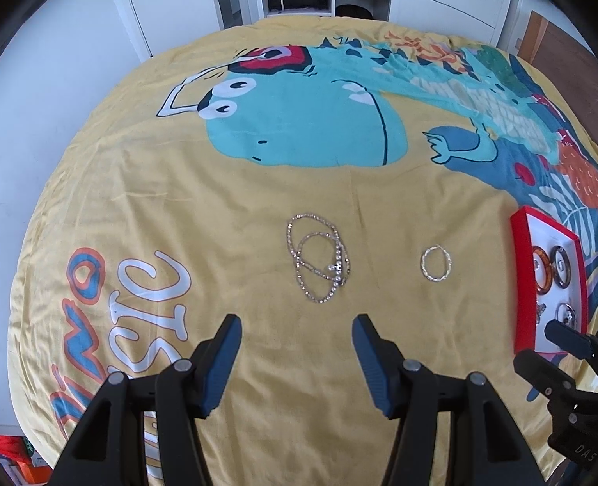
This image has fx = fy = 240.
> Check if the surface at (239, 419) is closer to camera than the surface at (335, 234). Answer in JSON.
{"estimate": true}
> Check if the surface at (377, 114) is closer to camera than the surface at (424, 257). Answer in JSON.
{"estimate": false}
> Check if the surface at (429, 350) is closer to camera than the surface at (122, 254). Answer in JSON.
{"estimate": true}
> Please tell me the depth of the surface at (190, 327) as seen from the camera. Measure in mm. Answer in JSON.
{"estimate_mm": 223}
> Give me the direct distance from the surface at (239, 419) to the surface at (190, 327). Measure in mm. Answer in JSON.
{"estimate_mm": 108}
> How much is the distance from the surface at (335, 234) to the surface at (377, 114), in mm? Answer in JSON.
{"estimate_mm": 238}
> Let me check the distance from the surface at (424, 257) to the surface at (122, 254). Measure in mm. Answer in JSON.
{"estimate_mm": 369}
